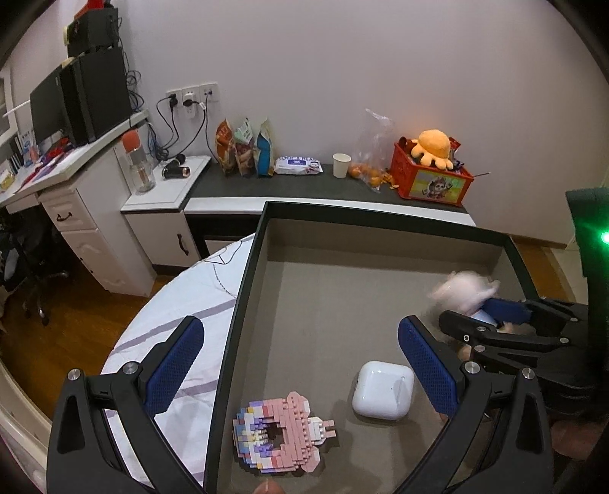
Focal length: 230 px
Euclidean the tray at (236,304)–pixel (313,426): 91 millimetres
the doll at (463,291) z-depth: 163 millimetres
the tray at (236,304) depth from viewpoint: 136 millimetres
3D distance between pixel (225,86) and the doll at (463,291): 1025 millimetres
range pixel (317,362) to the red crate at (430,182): 902 millimetres
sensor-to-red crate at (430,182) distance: 811 millimetres
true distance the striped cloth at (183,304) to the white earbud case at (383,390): 182 millimetres
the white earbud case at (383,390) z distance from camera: 132 millimetres
